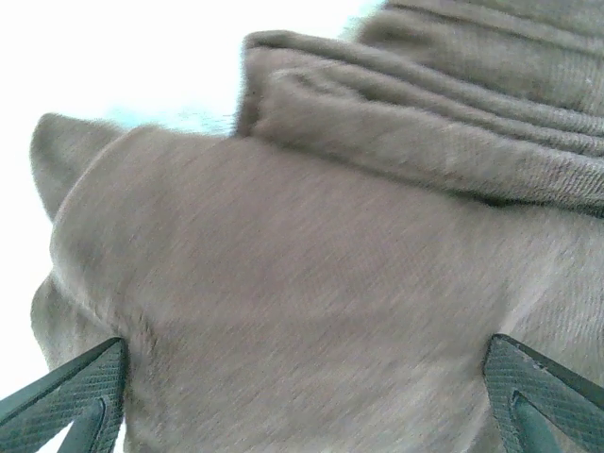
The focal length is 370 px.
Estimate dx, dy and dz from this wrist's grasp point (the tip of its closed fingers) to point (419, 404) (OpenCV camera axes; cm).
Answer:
(3.0, 1.3, 0.1)

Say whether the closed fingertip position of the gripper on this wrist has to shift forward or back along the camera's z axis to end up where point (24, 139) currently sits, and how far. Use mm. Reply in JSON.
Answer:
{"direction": "forward", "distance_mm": 21}

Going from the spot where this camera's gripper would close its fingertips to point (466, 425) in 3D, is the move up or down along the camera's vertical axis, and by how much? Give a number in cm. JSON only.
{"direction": "down", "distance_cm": 2.0}

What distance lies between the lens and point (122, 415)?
0.09 metres

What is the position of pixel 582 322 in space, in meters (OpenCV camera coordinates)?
(0.074, 0.024, 0.096)

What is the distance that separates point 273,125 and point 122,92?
5.2 cm

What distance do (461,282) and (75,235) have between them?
9.8 centimetres

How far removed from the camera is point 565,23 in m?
0.10

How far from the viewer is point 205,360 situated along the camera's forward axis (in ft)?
0.29

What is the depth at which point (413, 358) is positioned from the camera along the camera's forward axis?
93 mm

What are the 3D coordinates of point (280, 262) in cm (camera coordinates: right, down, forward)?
(-0.5, 0.8, 9.2)

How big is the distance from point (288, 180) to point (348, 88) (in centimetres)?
2.9

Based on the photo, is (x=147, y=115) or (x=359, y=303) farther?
(x=147, y=115)

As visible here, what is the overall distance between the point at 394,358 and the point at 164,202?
70 mm

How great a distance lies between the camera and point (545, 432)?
79 mm

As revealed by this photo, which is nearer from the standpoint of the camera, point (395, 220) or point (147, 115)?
point (395, 220)

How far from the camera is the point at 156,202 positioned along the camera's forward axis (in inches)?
3.67

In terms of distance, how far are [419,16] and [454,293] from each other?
0.07 metres

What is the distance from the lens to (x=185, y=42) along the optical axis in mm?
105

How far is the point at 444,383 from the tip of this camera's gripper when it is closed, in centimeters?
3.7

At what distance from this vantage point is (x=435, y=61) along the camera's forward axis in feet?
0.33

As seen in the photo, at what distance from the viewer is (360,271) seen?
0.300 ft

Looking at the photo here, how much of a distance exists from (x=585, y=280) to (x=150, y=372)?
114 millimetres

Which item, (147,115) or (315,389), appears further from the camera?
(147,115)

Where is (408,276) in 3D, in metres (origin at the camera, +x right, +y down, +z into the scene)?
(0.027, 0.011, 0.092)
